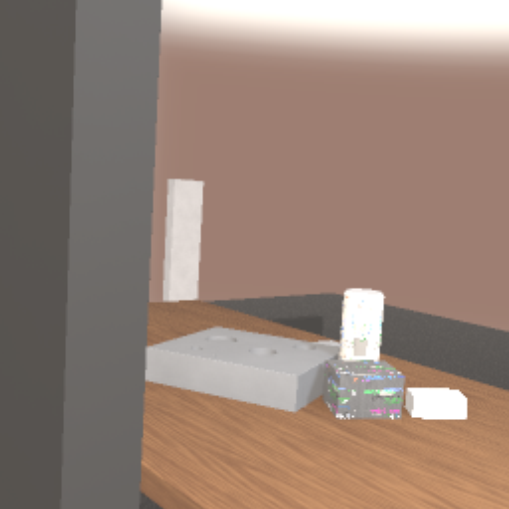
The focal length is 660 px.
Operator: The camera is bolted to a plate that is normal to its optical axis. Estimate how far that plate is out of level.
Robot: 85°
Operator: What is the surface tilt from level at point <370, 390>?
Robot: 90°
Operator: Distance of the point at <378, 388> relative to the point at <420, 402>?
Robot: 5.8 cm
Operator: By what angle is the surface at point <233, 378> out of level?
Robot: 90°
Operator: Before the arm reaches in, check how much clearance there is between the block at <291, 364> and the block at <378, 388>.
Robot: 0.8 cm
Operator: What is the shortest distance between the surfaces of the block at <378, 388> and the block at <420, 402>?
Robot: 1.6 cm
